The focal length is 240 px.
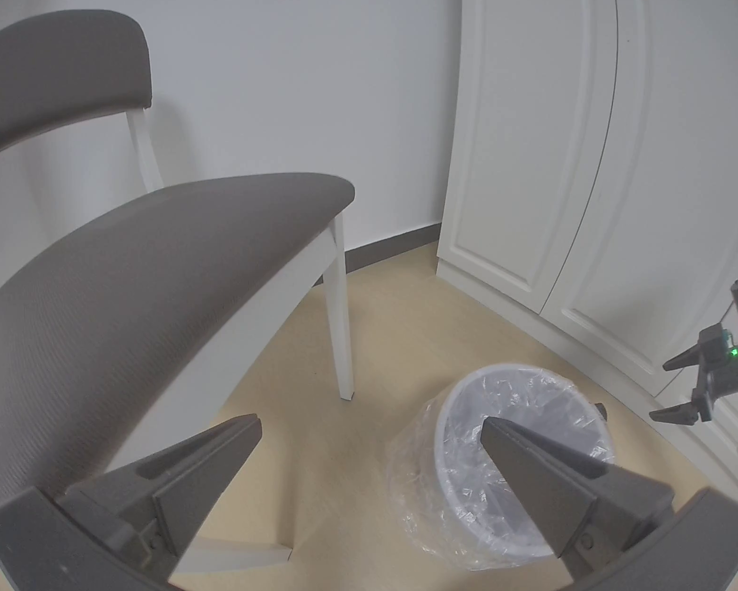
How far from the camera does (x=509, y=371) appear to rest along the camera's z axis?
289 millimetres

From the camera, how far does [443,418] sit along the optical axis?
9.53 inches

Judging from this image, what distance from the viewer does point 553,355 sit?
0.595 meters

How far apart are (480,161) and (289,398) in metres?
0.773

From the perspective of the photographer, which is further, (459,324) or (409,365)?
(459,324)

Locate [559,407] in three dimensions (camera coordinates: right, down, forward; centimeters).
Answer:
(26.1, 15.2, 26.1)

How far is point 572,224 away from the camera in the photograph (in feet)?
1.482

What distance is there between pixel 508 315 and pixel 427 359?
0.324 m

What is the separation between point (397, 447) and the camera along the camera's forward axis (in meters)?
0.422

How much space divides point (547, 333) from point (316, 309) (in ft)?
2.289

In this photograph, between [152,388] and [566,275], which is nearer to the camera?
[152,388]

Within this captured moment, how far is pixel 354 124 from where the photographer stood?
2.074ft

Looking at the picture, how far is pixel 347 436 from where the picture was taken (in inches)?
17.37

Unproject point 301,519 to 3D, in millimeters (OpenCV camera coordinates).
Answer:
(-115, 378, 310)

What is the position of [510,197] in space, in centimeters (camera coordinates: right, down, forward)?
(36.8, -25.7, 56.0)

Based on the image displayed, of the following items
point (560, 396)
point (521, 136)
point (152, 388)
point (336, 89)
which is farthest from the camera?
point (336, 89)

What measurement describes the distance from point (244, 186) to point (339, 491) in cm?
48.7

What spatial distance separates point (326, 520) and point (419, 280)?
30.21 inches

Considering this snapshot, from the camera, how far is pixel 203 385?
4.12 inches

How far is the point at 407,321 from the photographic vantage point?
2.345 ft

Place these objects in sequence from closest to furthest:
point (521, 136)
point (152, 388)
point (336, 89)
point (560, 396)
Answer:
point (152, 388), point (560, 396), point (521, 136), point (336, 89)

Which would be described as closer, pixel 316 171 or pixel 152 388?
pixel 152 388

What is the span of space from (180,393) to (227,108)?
633mm
